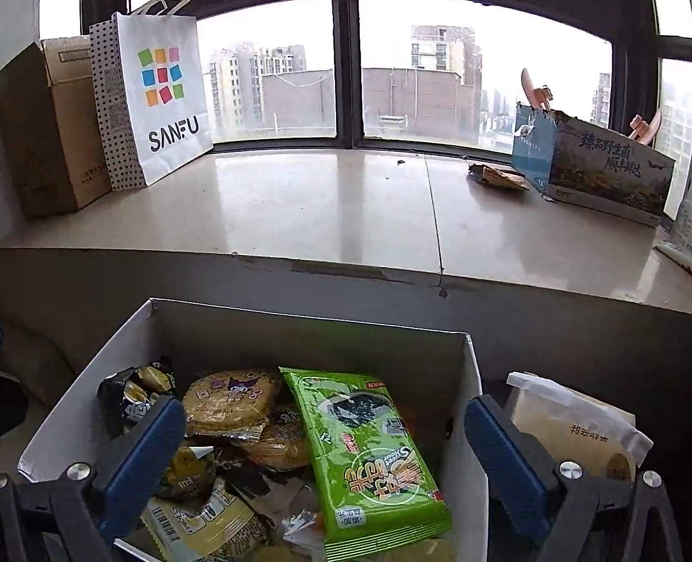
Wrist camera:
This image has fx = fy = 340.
Query: How much further from the lens than the spot at pixel column 166, row 303 is the spot at pixel column 539, row 96 in inches?
Result: 10.8
Query: If you measured straight from the spot at pixel column 524, row 234 to the spot at pixel column 308, row 406 with a ruler, what would you get in inches?
Result: 13.1
Query: How far into the scene is the spot at pixel column 308, row 406, counting from the camera in inches?
Result: 8.1
Query: Estimate the camera's range to the spot at pixel column 524, row 234. Report lengths in inches.
Result: 14.9
